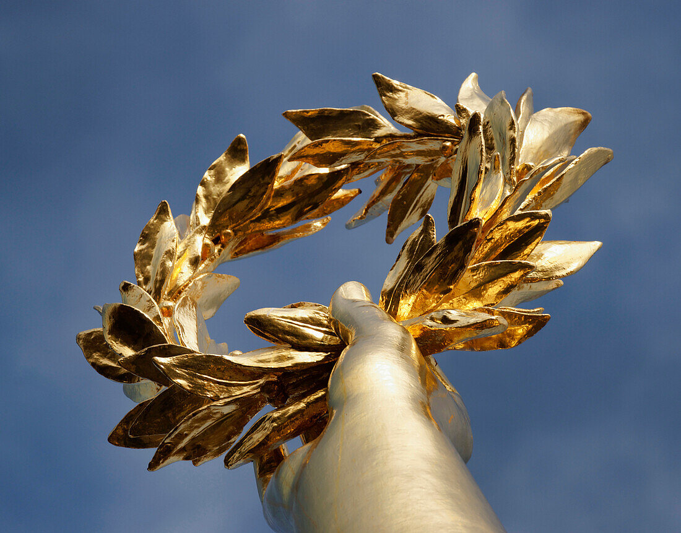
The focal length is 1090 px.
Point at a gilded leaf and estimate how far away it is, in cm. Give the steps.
Location: (237, 369)
Opposite edges: (163, 373), (336, 356)
Size in pixels = sqrt((336 - 163)^2 + (373 - 356)^2) = 174 px
Physical size ≈ 19.8 cm
Distance from the camera = focal length * physical size / size in pixels = 1090 * 19.8 / 174 = 124.0 cm
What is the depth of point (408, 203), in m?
1.724
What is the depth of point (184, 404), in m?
1.320
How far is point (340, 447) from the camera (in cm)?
105.2
